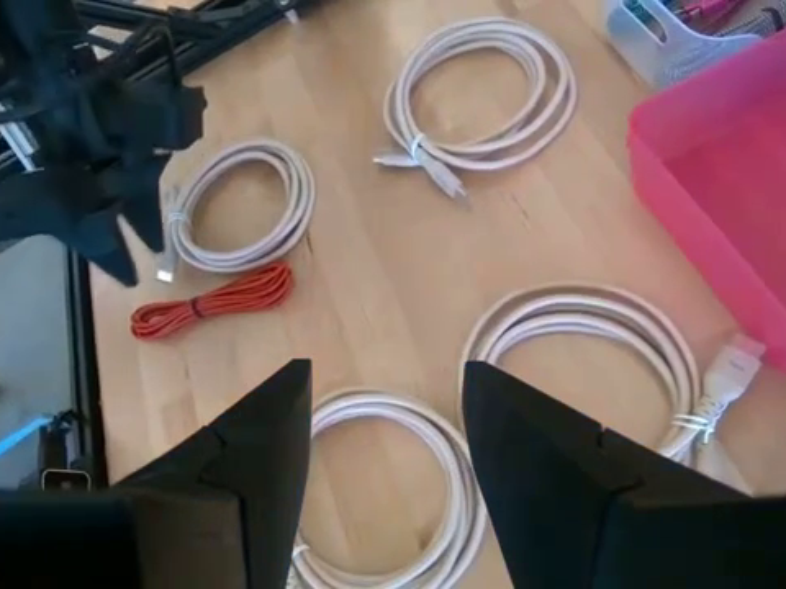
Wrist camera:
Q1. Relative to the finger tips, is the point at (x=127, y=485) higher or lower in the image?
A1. Lower.

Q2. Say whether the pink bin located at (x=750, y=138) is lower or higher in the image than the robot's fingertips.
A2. Higher.

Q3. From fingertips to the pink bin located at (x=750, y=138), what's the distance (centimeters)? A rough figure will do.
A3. Around 39 cm.

